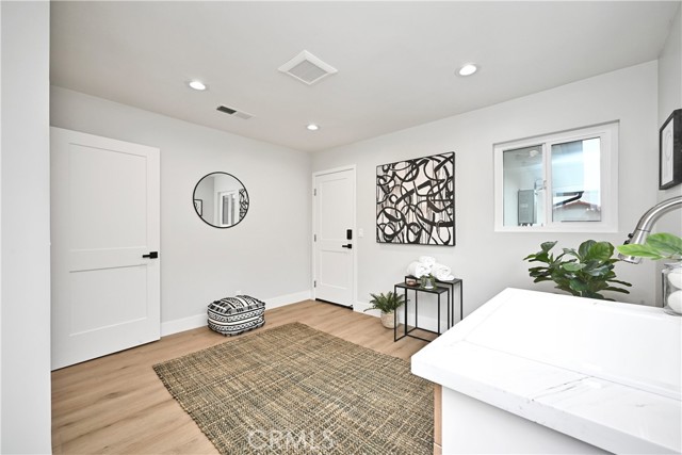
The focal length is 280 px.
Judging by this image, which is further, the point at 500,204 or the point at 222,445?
the point at 500,204

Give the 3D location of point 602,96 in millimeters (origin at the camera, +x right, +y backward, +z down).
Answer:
(2023, -2189, -1014)

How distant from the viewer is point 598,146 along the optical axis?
2289 mm

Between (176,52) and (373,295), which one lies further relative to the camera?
(373,295)

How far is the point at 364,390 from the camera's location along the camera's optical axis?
6.67 ft

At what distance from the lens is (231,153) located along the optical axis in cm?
358

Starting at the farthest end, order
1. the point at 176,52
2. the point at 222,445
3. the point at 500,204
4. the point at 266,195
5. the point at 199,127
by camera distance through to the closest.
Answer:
1. the point at 266,195
2. the point at 199,127
3. the point at 500,204
4. the point at 176,52
5. the point at 222,445

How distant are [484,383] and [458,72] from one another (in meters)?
2.26

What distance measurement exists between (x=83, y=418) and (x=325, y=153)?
3697mm

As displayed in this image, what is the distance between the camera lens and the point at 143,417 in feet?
5.78

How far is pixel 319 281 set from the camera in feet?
14.5

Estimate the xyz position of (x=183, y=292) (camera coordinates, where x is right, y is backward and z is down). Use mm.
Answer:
(-1764, -3178, 730)

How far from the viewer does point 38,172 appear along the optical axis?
1.08m

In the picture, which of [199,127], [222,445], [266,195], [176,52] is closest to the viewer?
[222,445]

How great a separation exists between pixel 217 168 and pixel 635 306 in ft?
12.1

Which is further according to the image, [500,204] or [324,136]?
[324,136]

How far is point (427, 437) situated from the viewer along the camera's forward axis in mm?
1583

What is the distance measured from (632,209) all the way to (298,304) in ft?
12.3

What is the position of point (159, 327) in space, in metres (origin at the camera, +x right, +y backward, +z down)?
(-1.87, -2.92, 1.03)

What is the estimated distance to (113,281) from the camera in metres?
2.66

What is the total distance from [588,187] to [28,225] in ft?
11.3

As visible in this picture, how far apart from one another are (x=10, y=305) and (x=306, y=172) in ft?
12.2

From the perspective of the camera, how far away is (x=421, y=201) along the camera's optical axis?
3215mm
